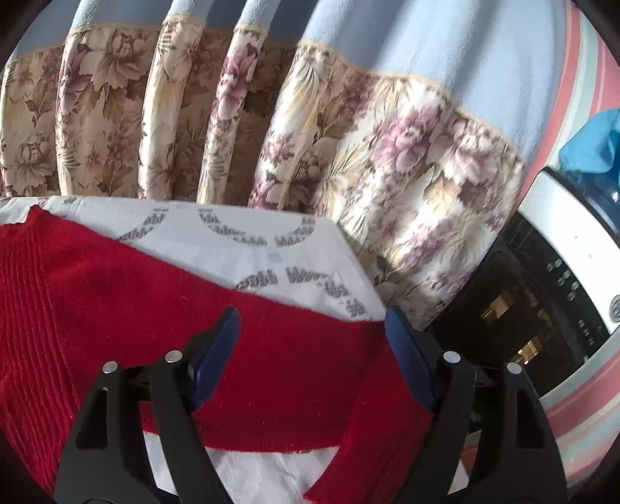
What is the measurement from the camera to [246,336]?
170mm

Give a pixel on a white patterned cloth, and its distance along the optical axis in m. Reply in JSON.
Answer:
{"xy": [248, 252], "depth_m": 0.240}

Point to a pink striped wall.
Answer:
[589,58]

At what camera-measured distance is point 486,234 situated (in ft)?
1.249

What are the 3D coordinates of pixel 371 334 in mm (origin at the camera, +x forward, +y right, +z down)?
(214, 59, 83)

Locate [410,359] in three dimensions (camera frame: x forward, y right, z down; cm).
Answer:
(8.1, 3.9, 4.4)

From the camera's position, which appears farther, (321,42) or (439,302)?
(439,302)

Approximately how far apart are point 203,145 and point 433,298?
0.568 meters

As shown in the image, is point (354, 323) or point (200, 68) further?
point (200, 68)

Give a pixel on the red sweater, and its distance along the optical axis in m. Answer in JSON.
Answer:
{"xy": [116, 302], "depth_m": 0.139}

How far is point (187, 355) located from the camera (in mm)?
74

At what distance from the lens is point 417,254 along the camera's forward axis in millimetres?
410

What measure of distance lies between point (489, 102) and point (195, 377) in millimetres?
498

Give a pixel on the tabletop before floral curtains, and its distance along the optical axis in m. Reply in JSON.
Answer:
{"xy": [388, 163], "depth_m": 0.319}

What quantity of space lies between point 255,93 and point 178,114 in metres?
0.153

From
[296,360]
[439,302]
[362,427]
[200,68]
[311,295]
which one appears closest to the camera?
[362,427]

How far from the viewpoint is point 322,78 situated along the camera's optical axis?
294 millimetres

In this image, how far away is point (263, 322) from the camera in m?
0.185

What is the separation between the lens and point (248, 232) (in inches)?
10.51

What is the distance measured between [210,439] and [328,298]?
16.6cm

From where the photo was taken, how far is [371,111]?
0.356 metres
